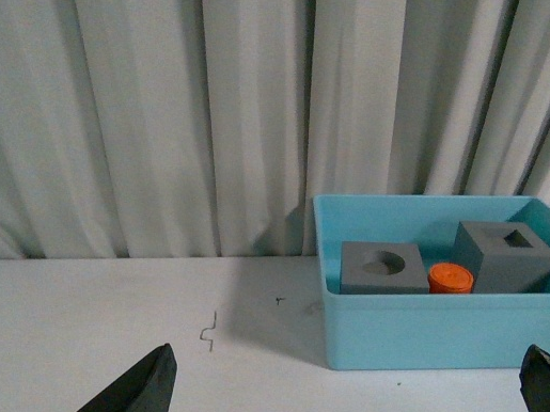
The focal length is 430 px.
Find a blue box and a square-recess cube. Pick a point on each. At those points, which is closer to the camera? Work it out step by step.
Blue box: pixel (508, 328), depth ≈ 41.0 cm
Square-recess cube: pixel (376, 269), depth ≈ 46.9 cm
Comparison: 41.0 < 46.9
Closer to the camera: blue box
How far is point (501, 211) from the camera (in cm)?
60.4
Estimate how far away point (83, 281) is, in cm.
58.1
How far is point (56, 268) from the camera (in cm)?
60.9
